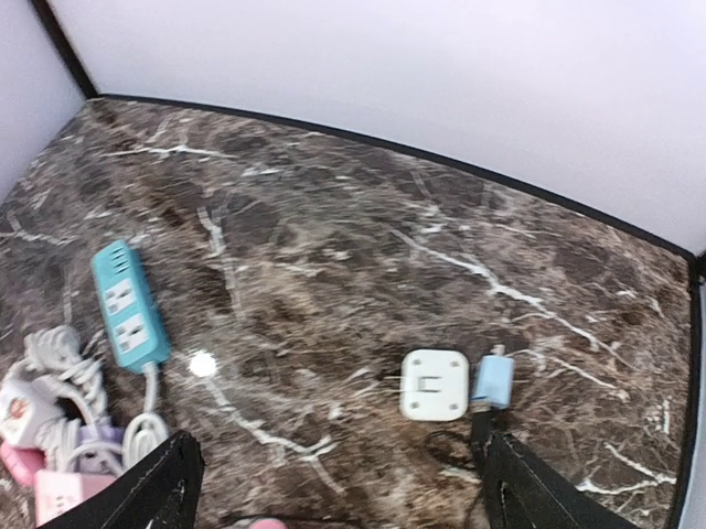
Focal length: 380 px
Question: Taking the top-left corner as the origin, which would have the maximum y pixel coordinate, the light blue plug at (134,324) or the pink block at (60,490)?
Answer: The pink block

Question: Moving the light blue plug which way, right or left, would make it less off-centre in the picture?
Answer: Right

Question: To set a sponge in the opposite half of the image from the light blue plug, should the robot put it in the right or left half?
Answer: Right

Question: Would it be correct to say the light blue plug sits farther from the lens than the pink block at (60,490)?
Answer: Yes

